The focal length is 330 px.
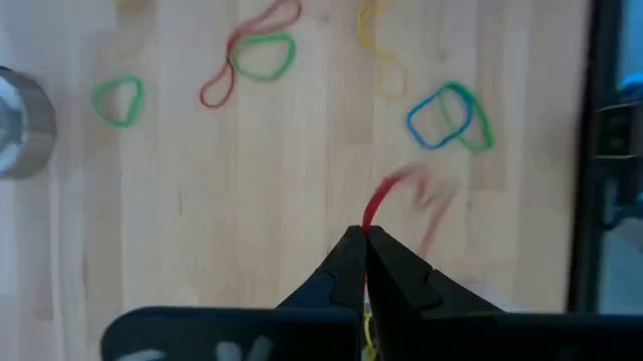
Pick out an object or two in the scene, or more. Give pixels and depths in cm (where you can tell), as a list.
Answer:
- blurred red rubber band (387, 193)
- green band (119, 102)
- wooden table (251, 191): 34.5 cm
- yellow band (382, 50)

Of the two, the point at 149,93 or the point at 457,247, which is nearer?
the point at 457,247

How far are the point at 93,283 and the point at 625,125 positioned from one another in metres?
0.548

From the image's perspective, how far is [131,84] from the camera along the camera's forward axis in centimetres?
35.7

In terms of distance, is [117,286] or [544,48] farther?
[117,286]

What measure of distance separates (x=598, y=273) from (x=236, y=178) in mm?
363

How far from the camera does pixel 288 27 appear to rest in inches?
12.95

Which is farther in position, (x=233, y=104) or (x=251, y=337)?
(x=233, y=104)

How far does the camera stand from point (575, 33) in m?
0.293

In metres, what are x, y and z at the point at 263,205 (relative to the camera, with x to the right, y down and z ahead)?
(-0.064, 0.022, 0.344)

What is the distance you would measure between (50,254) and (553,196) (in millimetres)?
554

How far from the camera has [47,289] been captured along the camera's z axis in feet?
1.275

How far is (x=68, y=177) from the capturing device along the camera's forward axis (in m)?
0.375

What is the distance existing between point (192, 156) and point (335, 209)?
6.48 inches

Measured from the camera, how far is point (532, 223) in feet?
1.010

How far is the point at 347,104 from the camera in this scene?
32.5 cm

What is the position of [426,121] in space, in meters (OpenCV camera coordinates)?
(0.099, -0.061, 0.315)

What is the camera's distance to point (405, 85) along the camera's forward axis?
0.316 meters
